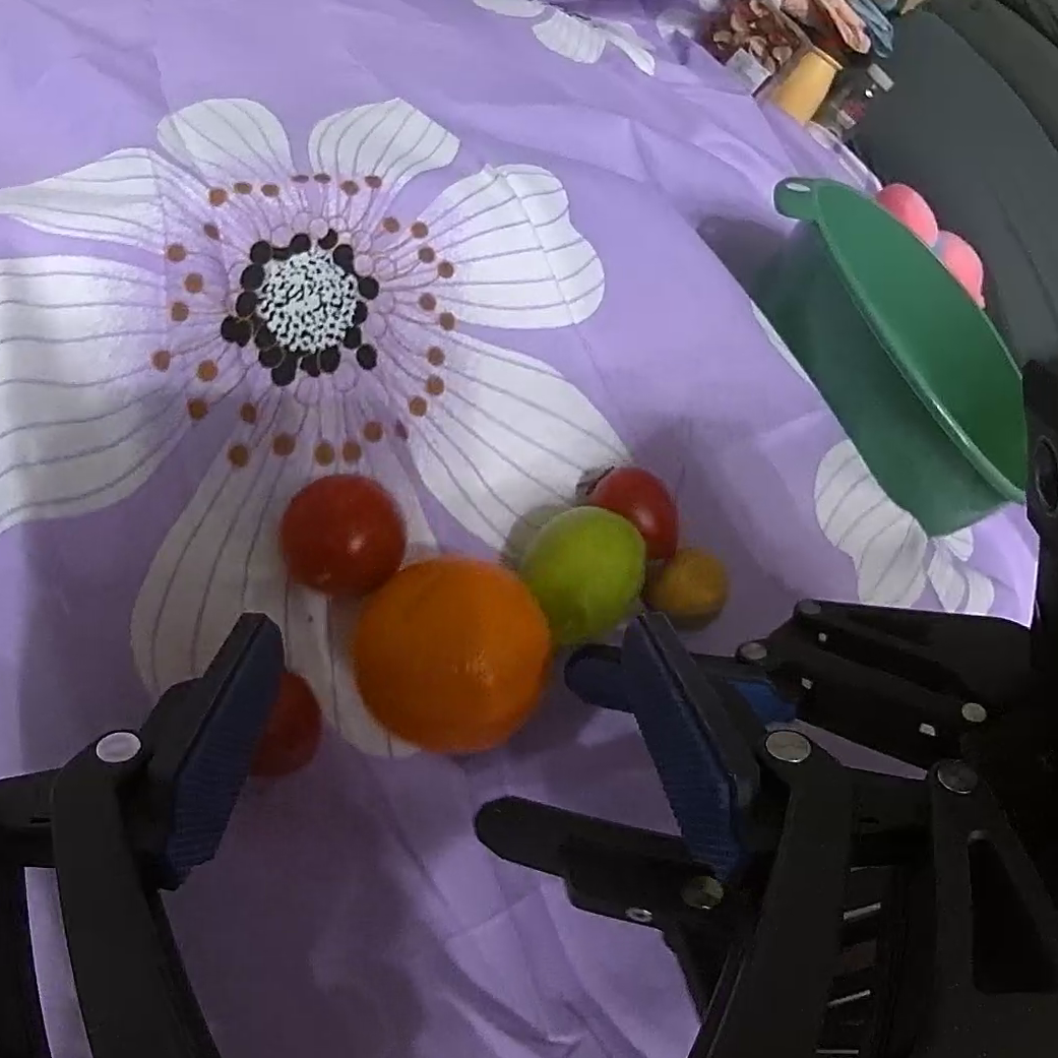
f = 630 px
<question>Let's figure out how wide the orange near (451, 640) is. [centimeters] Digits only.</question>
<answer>4.4</answer>
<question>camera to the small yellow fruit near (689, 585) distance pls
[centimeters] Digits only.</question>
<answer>17.5</answer>
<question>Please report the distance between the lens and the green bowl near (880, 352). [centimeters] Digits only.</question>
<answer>20.2</answer>
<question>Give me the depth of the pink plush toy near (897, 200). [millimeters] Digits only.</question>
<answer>512</answer>
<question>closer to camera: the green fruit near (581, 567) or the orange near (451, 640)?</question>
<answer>orange</answer>
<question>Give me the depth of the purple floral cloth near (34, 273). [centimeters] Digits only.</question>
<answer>13.8</answer>
